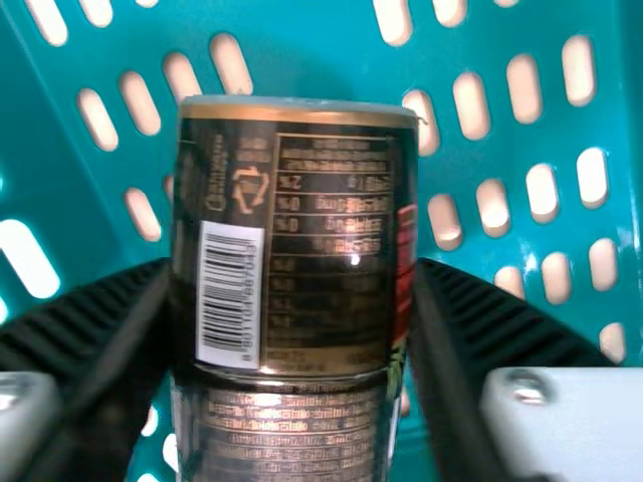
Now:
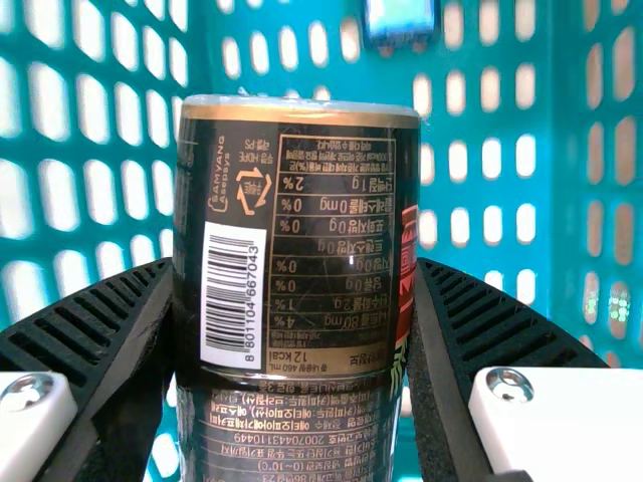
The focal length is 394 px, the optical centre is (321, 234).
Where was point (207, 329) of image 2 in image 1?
moved
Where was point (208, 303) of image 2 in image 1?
moved
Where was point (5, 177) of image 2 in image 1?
out of view
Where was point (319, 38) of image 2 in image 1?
out of view
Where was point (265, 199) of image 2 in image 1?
moved
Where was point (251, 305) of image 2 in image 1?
moved
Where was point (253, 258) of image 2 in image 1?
moved
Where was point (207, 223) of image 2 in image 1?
moved
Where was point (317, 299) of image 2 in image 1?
moved
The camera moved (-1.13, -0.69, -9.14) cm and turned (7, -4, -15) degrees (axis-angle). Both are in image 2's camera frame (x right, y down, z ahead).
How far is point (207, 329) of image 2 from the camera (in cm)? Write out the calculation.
Same point in image 1: it moved, so can't triangulate
Depth ~ 8.7 cm
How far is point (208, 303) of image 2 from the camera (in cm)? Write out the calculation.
Same point in image 1: it moved, so can't triangulate
Depth ~ 8.6 cm
